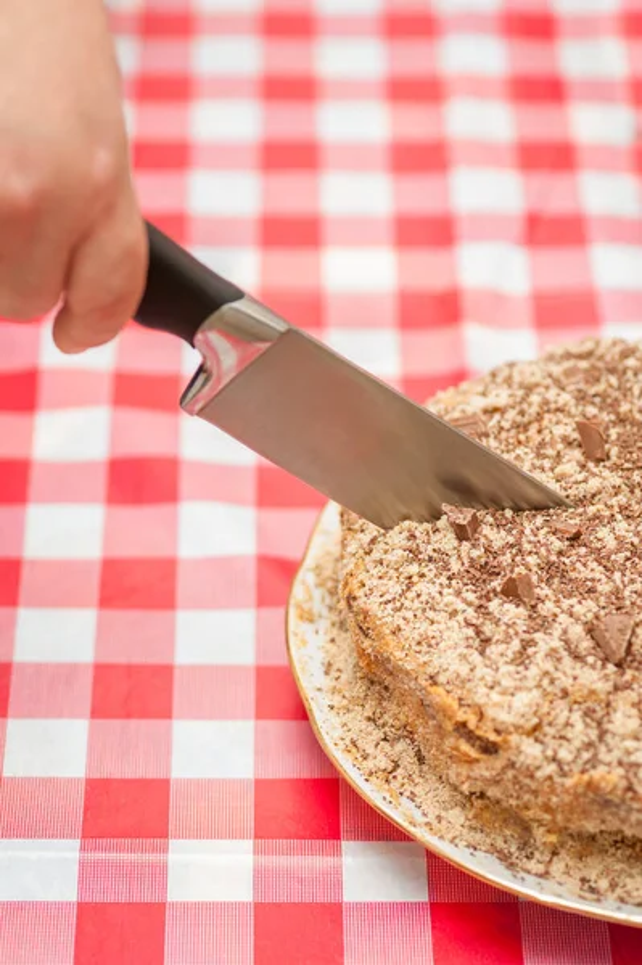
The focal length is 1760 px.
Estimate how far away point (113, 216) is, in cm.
63.9
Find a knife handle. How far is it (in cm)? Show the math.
Position in the image: (181, 290)
Opposite edges: (145, 222), (200, 325)
Apparent size = sqrt((200 - 145)^2 + (325 - 222)^2) = 117 px
True size ≈ 4.5 cm
Depth = focal length * true size / apparent size = 1760 * 4.5 / 117 = 67.7 cm
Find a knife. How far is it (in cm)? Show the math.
Position in the image: (319, 404)
Opposite edges: (145, 295), (567, 504)
Apparent size = sqrt((567 - 145)^2 + (504 - 295)^2) = 471 px
True size ≈ 19.2 cm
Depth = focal length * true size / apparent size = 1760 * 19.2 / 471 = 71.7 cm
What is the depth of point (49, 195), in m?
0.620
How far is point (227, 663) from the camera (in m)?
0.825
